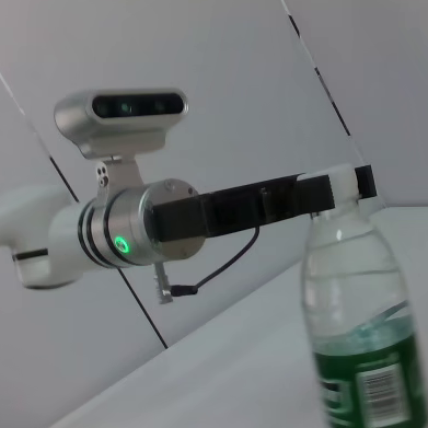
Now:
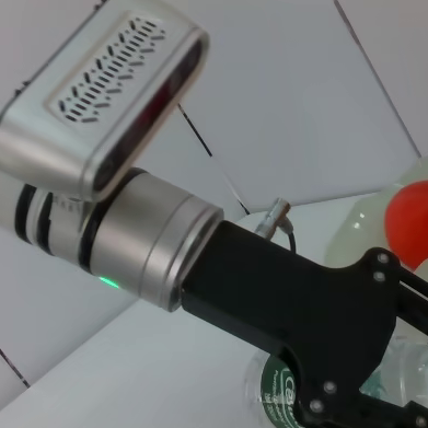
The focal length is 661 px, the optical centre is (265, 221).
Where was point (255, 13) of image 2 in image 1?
[425, 14]
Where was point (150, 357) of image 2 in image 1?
[285, 342]
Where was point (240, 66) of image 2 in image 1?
[401, 64]
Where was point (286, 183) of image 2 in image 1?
out of view
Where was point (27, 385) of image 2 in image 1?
[165, 347]
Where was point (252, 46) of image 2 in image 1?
[417, 46]
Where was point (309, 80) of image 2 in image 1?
out of view
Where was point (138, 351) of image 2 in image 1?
[273, 334]
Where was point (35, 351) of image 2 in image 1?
[177, 317]
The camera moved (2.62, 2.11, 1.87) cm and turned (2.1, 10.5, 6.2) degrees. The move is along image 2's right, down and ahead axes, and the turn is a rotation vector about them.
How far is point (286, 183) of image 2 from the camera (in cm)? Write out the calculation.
In image 1: out of view, so can't triangulate
Depth by eye ~ 91.1 cm
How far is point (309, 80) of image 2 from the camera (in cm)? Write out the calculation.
In image 1: out of view, so can't triangulate
Depth by eye ~ 74.7 cm
